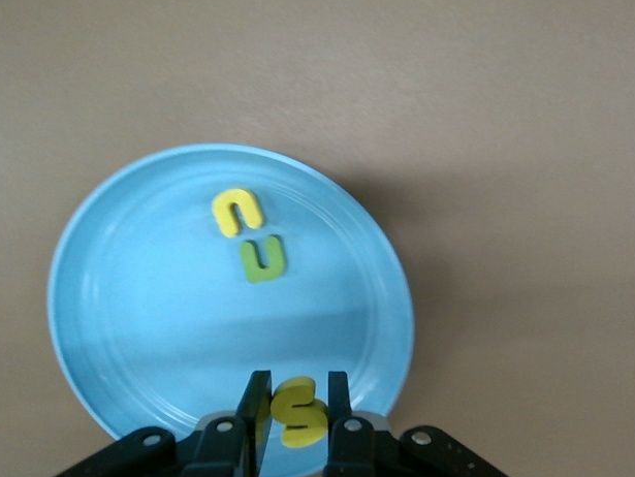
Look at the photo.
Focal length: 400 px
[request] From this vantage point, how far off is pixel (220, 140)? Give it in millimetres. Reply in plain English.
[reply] The distance between the lens and pixel (220, 140) is 216 millimetres.
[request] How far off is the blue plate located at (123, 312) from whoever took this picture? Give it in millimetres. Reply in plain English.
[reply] Relative to the camera, the blue plate located at (123, 312) sits at a depth of 230 millimetres.
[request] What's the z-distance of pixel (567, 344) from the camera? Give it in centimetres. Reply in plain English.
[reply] From where the picture was taken, pixel (567, 344) is about 23.0 centimetres away.
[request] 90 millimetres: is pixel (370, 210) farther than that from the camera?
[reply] yep
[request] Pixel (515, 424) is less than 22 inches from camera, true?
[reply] yep
